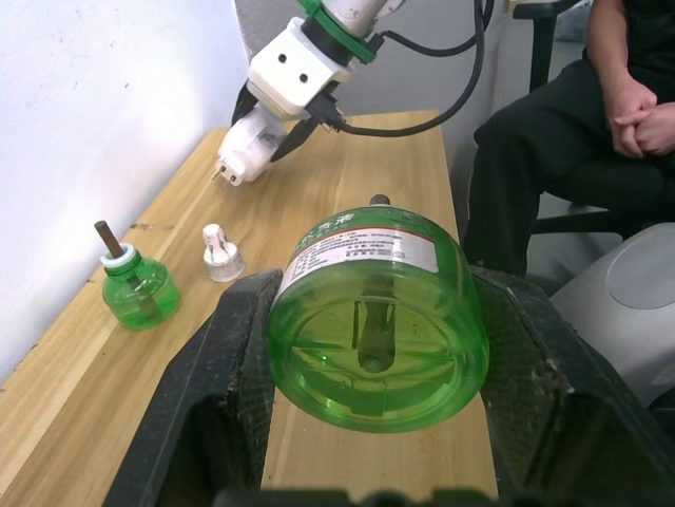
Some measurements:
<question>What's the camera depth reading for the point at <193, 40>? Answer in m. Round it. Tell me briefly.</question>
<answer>The depth is 0.52 m.</answer>
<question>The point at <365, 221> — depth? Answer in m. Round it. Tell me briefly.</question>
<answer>Looks like 0.09 m.</answer>
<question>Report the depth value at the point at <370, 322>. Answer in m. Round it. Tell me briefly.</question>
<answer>The camera is 0.08 m from the point at <370, 322>.</answer>
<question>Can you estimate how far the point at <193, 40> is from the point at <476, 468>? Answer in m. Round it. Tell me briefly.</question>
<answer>Roughly 0.55 m in a straight line.</answer>
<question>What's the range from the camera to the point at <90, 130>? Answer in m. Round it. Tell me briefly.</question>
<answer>Somewhere near 0.35 m.</answer>
